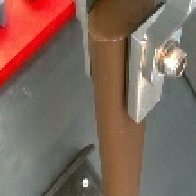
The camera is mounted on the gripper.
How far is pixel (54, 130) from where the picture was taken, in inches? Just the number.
16.7
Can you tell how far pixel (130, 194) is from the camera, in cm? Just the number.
21.5
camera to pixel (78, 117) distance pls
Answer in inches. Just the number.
17.2
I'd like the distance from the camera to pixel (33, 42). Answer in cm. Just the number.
40.2
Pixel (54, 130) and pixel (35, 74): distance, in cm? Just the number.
7.0
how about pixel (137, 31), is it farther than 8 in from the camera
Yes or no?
no
